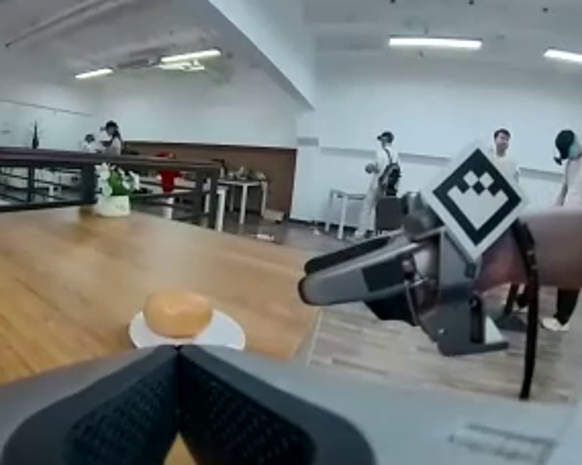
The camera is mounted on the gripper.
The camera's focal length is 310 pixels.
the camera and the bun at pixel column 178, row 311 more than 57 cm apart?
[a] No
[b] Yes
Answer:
[a]
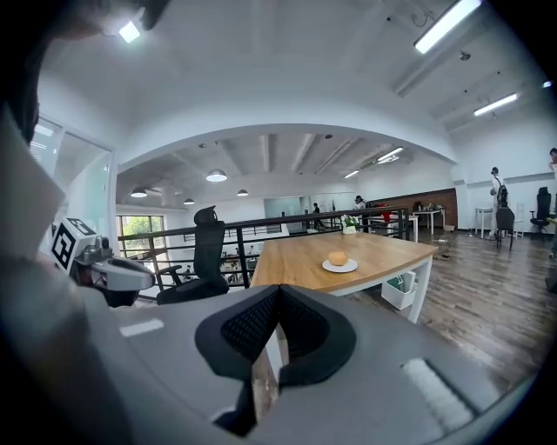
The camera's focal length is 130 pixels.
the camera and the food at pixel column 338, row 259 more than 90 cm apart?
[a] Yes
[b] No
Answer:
[b]
